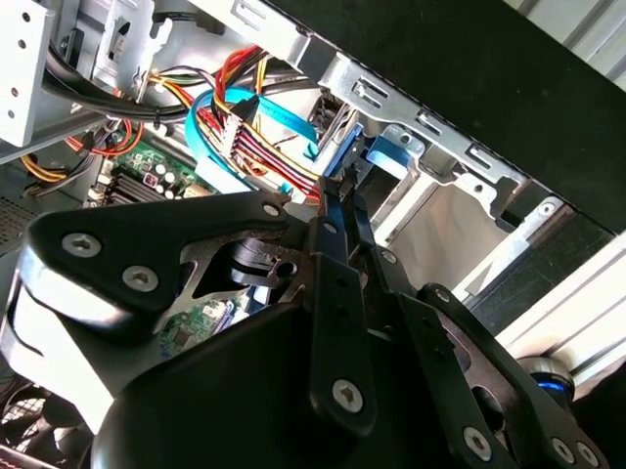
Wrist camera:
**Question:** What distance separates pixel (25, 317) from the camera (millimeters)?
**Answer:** It's about 73 millimetres away.

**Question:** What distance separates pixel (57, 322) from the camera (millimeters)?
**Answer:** It's about 67 millimetres away.

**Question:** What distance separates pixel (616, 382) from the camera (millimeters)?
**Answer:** It's about 621 millimetres away.

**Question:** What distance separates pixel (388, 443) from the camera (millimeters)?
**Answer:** It's about 69 millimetres away.

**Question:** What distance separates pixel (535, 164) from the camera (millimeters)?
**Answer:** It's about 132 millimetres away.

